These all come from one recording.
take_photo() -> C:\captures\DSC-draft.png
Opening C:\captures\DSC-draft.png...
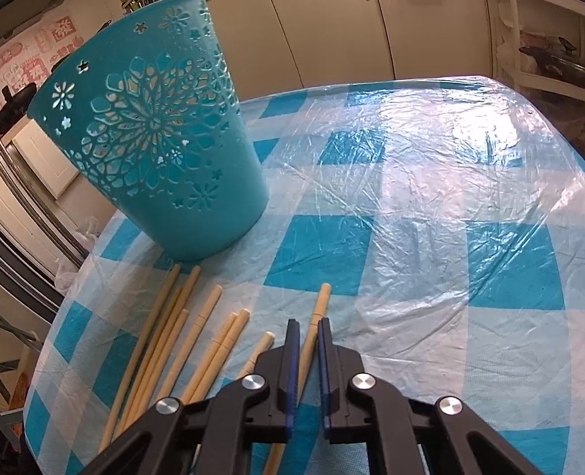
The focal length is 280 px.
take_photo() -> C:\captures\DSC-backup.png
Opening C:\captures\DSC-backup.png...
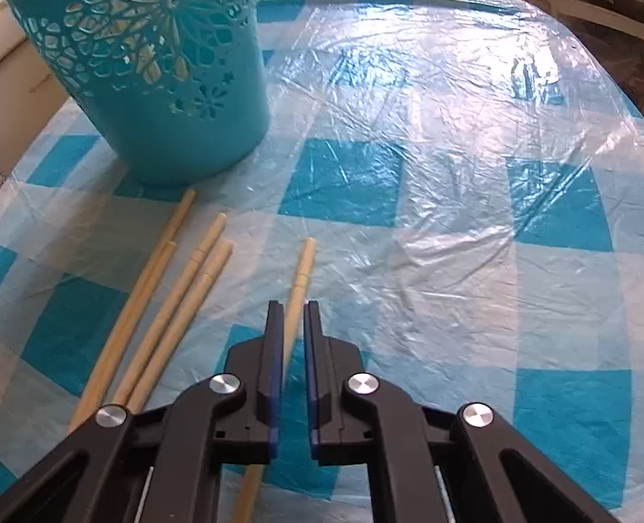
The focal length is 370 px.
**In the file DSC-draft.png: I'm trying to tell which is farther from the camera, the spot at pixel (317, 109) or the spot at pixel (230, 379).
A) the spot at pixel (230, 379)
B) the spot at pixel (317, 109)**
B) the spot at pixel (317, 109)

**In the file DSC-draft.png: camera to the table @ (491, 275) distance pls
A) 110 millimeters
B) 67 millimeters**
A) 110 millimeters

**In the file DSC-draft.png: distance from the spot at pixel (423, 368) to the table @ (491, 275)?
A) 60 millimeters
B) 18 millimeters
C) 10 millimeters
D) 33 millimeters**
A) 60 millimeters

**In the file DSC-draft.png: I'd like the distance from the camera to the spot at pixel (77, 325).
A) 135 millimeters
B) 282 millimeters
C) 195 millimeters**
C) 195 millimeters

